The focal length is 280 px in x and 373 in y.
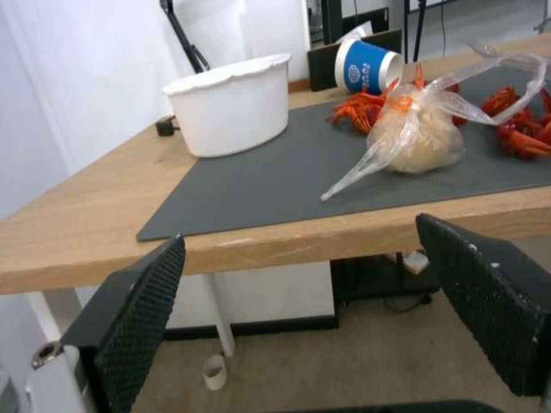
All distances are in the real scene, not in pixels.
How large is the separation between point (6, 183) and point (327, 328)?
1.141 m

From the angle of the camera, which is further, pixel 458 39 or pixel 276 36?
pixel 458 39

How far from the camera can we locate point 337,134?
1.375 ft

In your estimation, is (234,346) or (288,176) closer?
(288,176)

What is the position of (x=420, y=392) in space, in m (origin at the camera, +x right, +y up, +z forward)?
(0.478, -0.450, 0.908)

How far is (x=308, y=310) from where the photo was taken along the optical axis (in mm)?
1124

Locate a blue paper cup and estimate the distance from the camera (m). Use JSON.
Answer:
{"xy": [367, 65], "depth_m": 0.538}

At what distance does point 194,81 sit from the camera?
0.548m

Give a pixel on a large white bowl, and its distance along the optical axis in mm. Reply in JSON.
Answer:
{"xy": [232, 105], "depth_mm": 412}

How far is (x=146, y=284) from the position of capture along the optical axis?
0.086m

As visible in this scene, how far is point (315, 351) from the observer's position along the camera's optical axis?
108.4 centimetres

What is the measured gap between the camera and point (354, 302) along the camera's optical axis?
122.7cm

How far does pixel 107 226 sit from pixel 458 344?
115.1 centimetres

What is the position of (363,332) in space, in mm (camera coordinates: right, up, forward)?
(351, -367, 1106)

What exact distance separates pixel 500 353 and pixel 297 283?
1027 mm

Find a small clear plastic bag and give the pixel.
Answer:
(419, 129)

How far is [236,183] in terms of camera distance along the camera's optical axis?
35.7cm

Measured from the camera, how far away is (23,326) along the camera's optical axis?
0.827 m

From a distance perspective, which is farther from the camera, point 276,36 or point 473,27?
point 473,27

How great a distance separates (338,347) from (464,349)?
44.2cm
